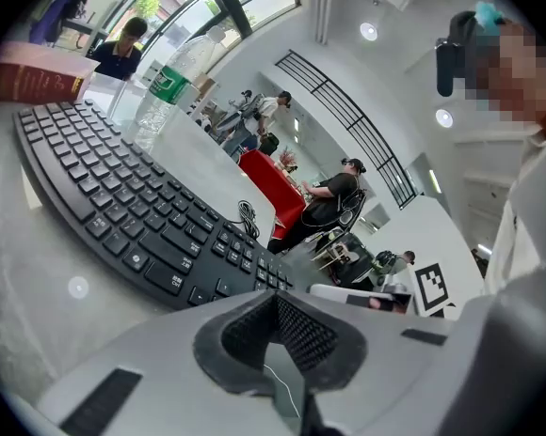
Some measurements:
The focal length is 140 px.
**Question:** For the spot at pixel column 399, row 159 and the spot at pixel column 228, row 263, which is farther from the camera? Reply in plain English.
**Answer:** The spot at pixel column 399, row 159 is farther.

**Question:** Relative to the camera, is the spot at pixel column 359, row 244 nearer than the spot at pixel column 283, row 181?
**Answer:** nope

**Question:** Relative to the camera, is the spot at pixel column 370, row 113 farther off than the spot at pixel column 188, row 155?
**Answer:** yep

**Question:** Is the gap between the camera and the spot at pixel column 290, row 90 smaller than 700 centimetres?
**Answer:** yep

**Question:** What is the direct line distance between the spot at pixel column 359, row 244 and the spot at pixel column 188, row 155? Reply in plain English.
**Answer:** About 342 centimetres, straight-line.

